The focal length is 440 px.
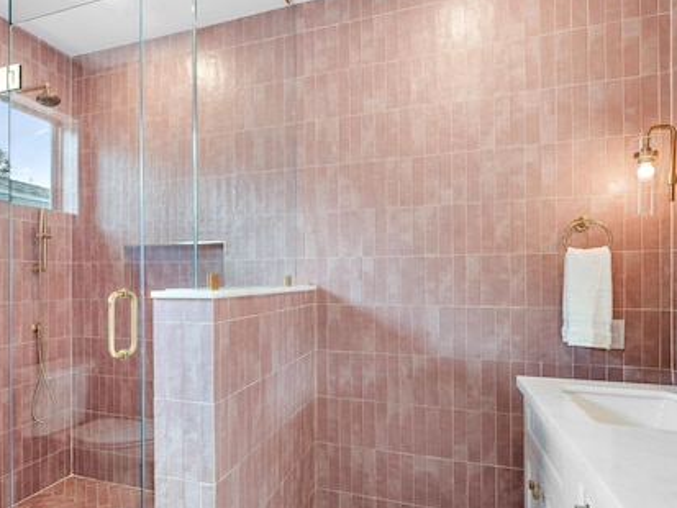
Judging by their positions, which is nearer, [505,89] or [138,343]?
[138,343]

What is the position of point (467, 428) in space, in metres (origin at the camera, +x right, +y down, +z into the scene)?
(0.62, 0.86, 2.20)

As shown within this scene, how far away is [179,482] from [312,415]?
107 centimetres

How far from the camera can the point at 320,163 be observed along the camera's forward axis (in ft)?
8.10

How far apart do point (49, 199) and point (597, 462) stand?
7.29ft

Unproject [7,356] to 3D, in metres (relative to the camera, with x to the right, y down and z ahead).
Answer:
(-1.67, 0.52, 1.99)

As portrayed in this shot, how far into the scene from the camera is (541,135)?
7.27ft

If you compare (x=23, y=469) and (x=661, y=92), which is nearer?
(x=23, y=469)

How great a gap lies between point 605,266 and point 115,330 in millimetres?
2096

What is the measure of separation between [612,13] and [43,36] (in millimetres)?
2550

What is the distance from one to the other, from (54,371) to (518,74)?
2.55 metres

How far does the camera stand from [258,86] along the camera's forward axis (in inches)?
89.1

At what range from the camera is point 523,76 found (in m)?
2.25

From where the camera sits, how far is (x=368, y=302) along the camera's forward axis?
2.35 m

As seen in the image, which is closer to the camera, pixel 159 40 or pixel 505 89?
pixel 159 40

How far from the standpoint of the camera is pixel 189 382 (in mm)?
1352

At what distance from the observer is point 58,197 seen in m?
1.89

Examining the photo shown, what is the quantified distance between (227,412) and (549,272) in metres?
1.60

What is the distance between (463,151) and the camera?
229 centimetres

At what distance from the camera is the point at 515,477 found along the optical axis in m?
2.15

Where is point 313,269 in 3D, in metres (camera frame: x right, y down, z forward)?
(-0.15, 0.09, 2.43)
